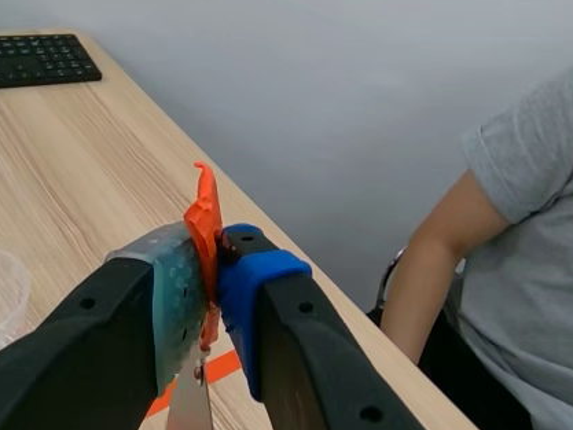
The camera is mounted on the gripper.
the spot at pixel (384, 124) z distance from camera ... 98.5 cm
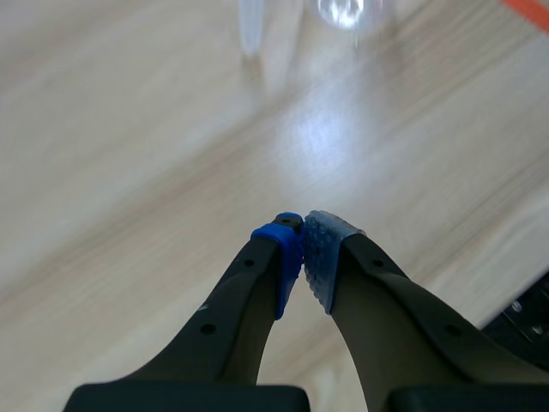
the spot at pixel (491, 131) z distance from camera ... 23.2 cm
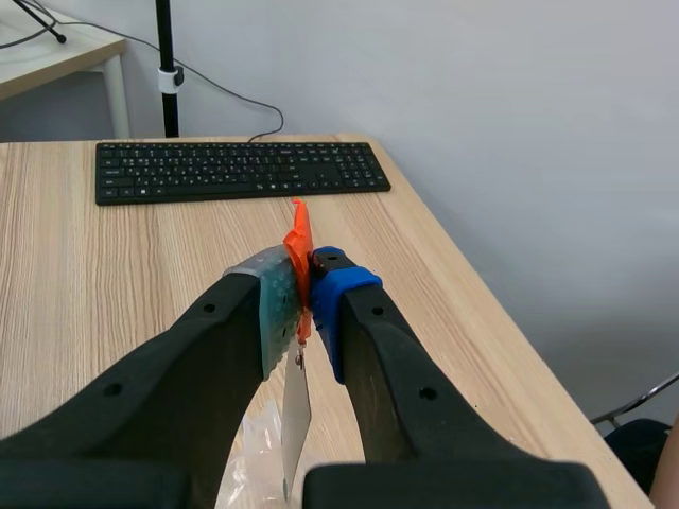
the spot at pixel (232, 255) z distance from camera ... 50.7 cm
